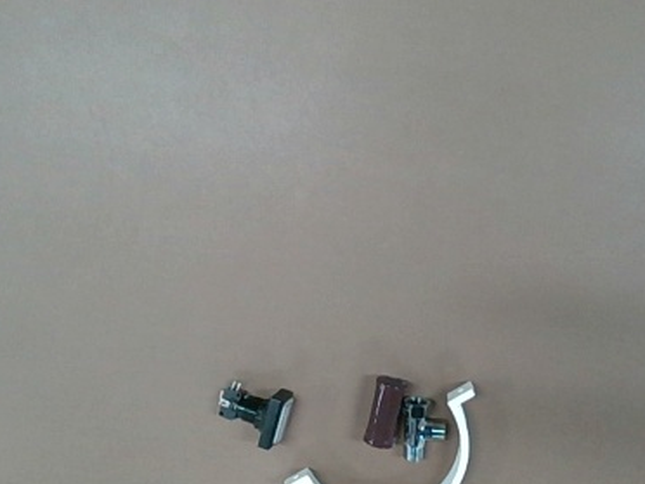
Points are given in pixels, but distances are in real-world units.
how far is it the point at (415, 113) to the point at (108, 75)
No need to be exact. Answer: The segment joining the point at (415, 113) and the point at (108, 75) has a length of 0.27 metres.
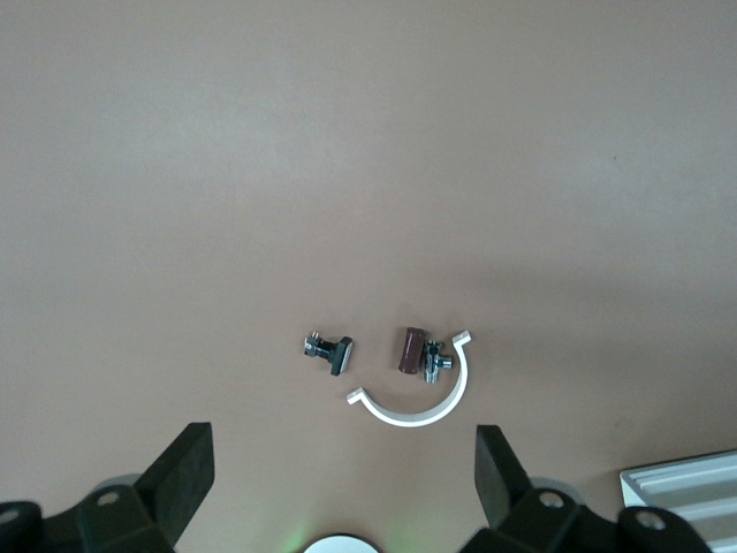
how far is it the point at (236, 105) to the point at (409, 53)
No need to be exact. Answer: The segment joining the point at (236, 105) and the point at (409, 53) has a length of 0.24 metres.
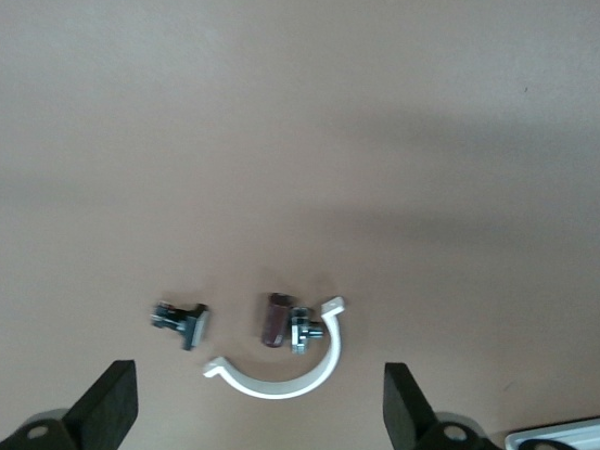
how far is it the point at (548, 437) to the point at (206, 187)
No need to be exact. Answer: The segment joining the point at (548, 437) and the point at (206, 187) has a length of 0.56 metres.
